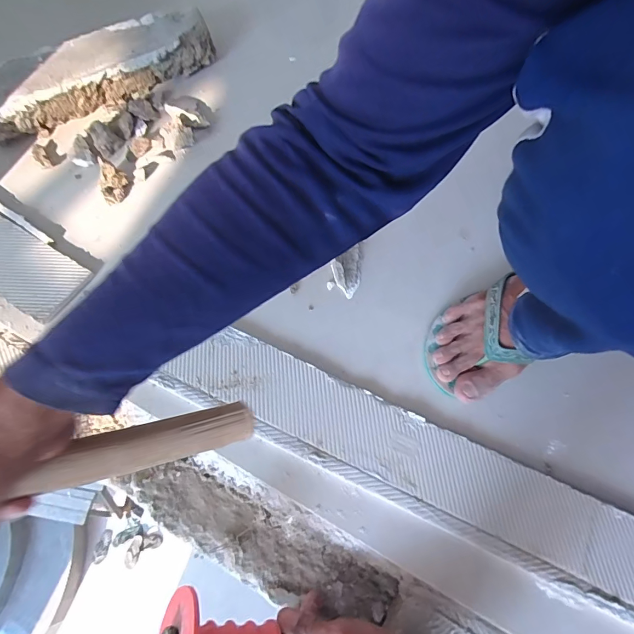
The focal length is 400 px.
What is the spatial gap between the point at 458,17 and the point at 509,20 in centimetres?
2.0

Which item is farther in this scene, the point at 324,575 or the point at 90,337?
the point at 324,575

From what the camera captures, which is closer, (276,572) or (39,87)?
(276,572)

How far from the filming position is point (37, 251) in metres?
0.498

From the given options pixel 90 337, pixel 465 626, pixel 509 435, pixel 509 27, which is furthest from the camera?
pixel 509 435

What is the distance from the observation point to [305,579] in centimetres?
44.3

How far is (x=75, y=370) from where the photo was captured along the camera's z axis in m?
0.221

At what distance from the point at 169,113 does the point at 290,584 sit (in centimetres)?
64.9

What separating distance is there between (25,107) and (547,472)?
78.6cm

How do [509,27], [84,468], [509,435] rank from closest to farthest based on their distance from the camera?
[509,27] → [84,468] → [509,435]

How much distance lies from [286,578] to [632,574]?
0.344m

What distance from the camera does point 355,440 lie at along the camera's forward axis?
42.3cm

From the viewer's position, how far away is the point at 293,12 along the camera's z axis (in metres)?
0.850

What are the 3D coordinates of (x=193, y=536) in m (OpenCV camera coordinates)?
(-0.139, 0.248, 0.453)

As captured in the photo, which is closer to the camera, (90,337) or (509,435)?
(90,337)

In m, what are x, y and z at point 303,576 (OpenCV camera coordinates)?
(-0.014, 0.288, 0.444)

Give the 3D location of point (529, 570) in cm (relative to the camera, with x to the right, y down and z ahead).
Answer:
(20.3, 24.1, 38.0)

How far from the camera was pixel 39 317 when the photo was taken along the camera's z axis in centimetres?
46.5

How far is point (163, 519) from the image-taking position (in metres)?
0.460

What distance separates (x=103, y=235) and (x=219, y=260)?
37.6 centimetres

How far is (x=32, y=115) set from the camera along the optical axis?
1.796 ft

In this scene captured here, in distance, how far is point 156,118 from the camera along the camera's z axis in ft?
1.981

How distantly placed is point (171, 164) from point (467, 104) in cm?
49.0
